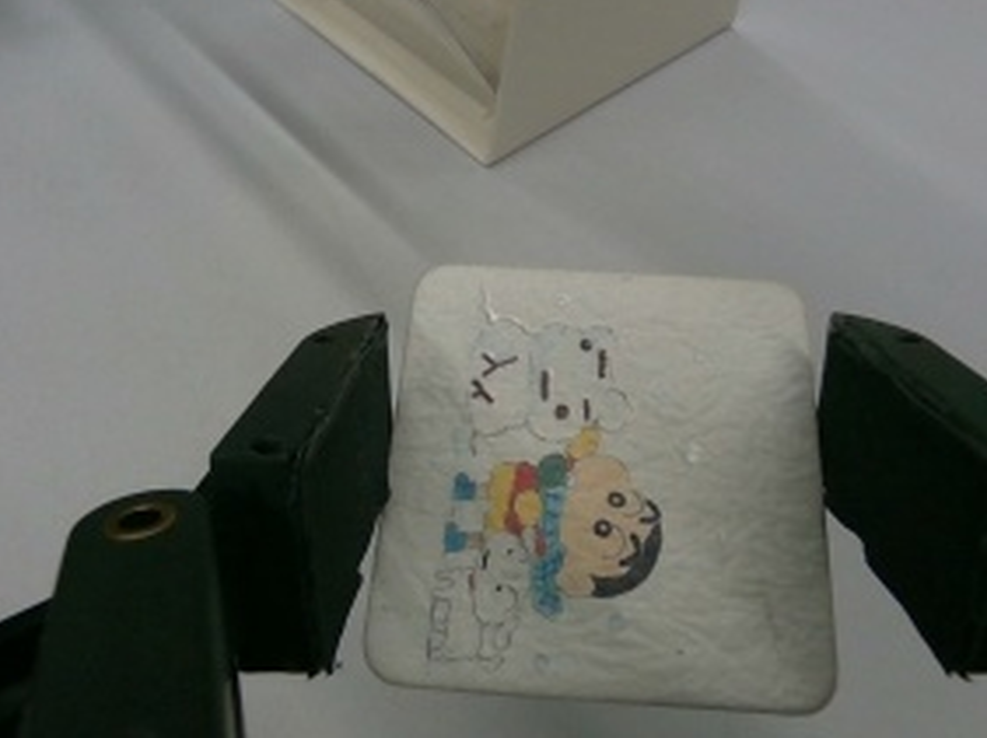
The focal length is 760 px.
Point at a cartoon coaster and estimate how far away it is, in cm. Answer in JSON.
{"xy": [603, 554], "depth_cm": 8.4}
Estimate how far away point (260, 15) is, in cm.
30.1
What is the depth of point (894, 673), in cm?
15.6
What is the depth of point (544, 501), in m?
0.087
